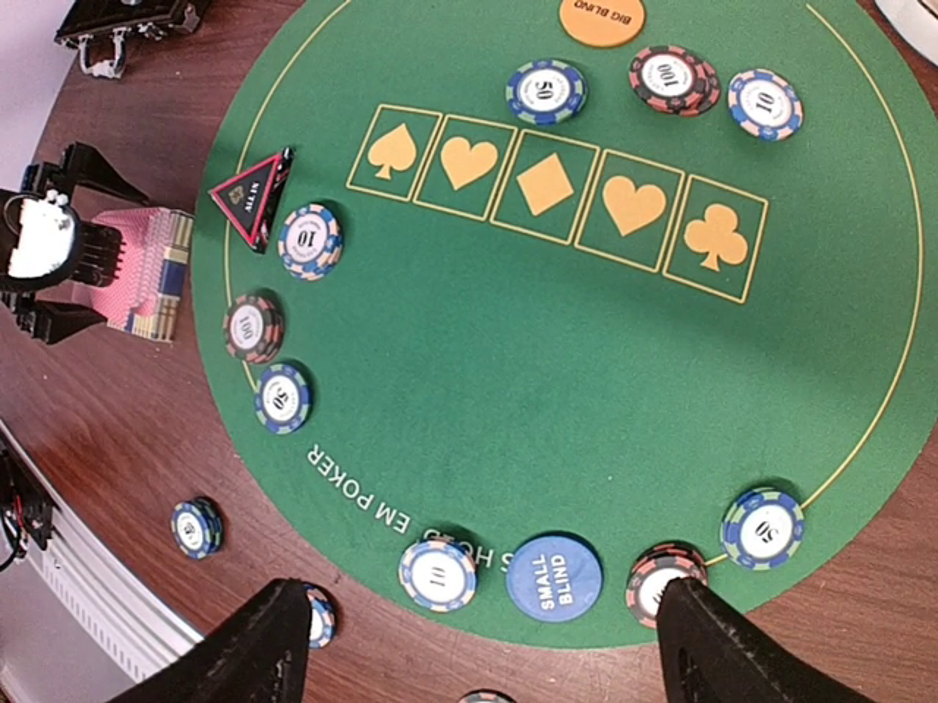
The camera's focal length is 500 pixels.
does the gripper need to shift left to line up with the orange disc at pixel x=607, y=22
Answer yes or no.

No

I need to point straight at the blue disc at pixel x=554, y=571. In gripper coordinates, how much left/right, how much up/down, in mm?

Right: 37 mm, down: 107 mm

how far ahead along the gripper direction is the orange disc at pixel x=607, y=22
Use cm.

22.6 cm

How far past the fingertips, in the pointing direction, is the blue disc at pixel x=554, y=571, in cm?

10.2 cm

